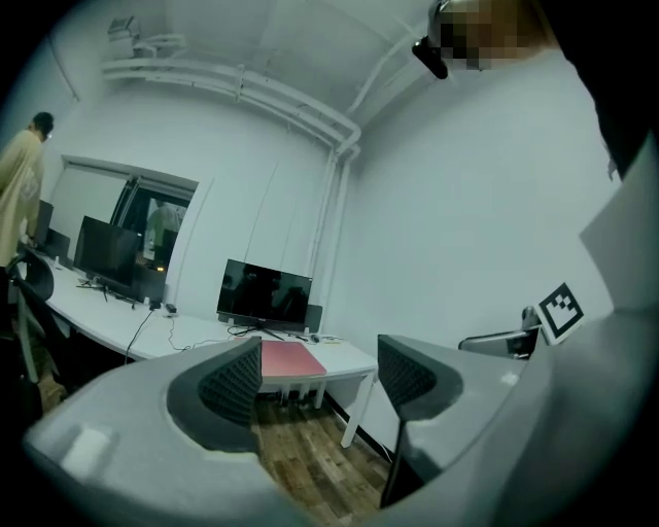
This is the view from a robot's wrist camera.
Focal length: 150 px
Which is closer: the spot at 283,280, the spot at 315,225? spot at 283,280
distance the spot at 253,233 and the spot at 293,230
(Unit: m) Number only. 0.36
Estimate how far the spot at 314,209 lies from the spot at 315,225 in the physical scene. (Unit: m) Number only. 0.21
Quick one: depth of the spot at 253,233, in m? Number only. 1.24
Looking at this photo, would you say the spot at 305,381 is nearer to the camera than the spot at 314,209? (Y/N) Y.
